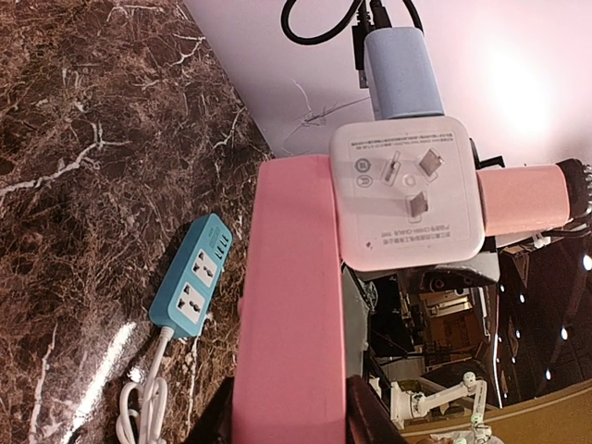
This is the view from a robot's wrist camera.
Operator: Check: pixel (119, 30) nearer than 57 cm to camera?
1. Yes
2. No
Robot: 1. Yes
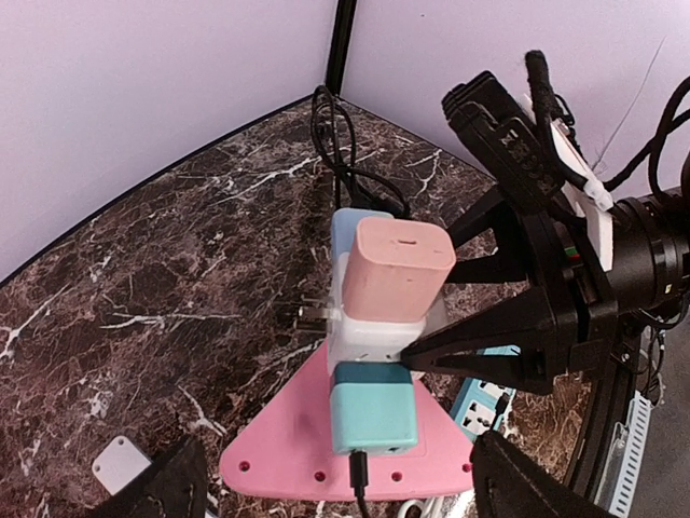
Operator: Check: pixel (360, 87) nearer than 100 cm to camera?
1. Yes
2. No
Robot: 1. Yes
